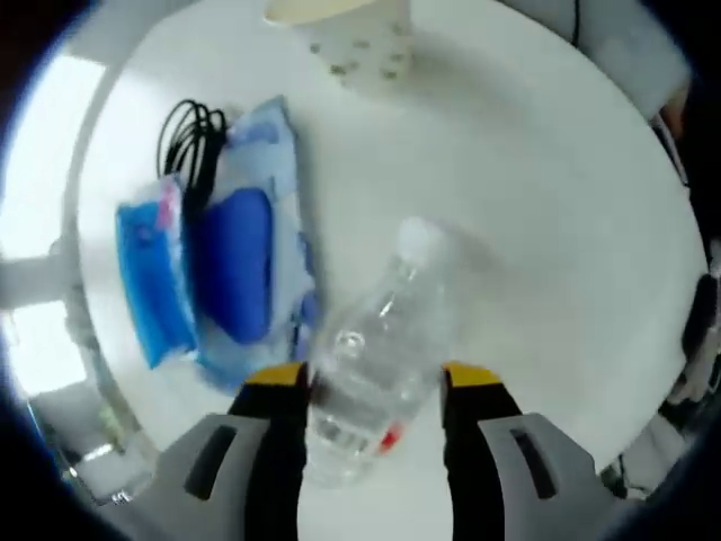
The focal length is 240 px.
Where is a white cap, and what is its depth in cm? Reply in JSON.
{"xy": [424, 241], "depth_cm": 12.8}
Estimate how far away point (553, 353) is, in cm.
11.3
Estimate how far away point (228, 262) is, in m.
0.144
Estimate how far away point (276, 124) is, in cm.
11.9
